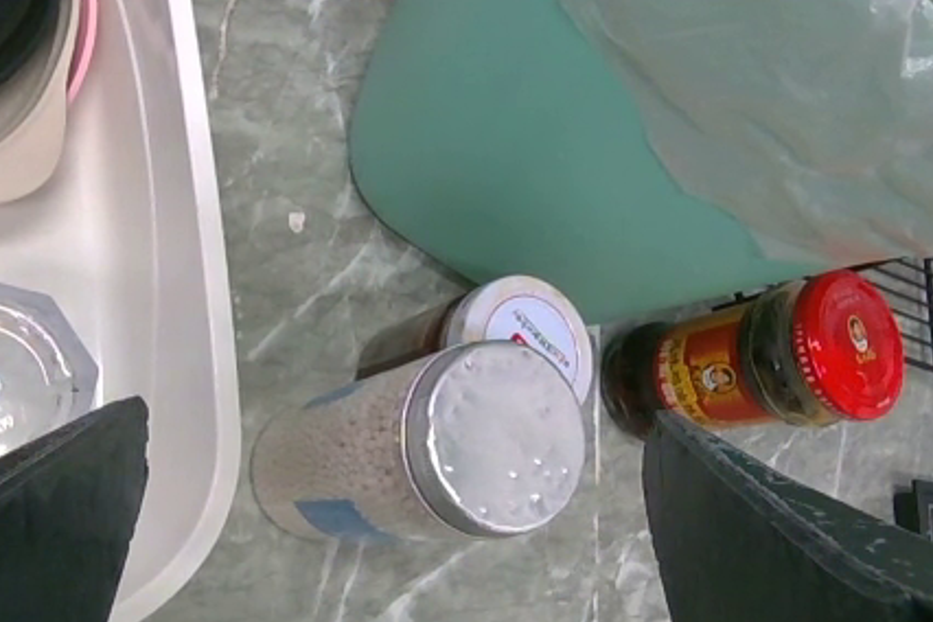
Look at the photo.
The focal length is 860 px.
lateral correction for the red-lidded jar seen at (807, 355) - Right.
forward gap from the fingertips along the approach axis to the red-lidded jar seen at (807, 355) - 5.3 inches.
